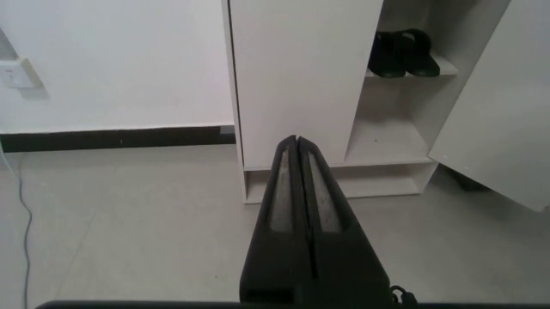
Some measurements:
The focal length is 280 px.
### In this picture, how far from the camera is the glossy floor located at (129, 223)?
about 73.3 cm

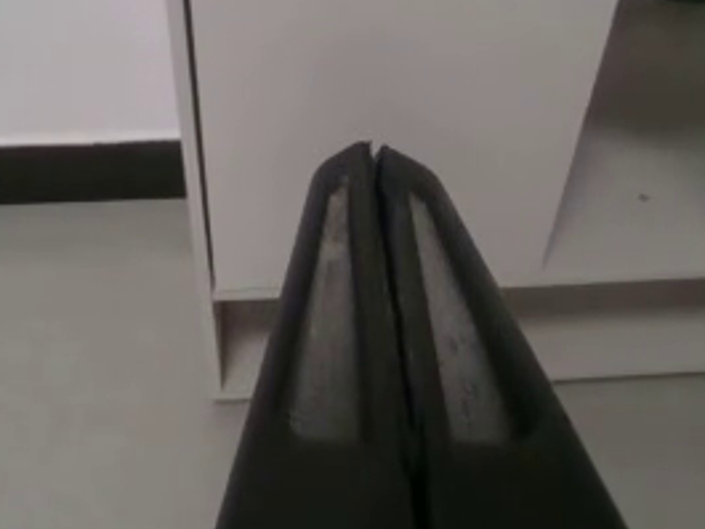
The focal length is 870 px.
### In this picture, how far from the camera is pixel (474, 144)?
about 56.0 cm

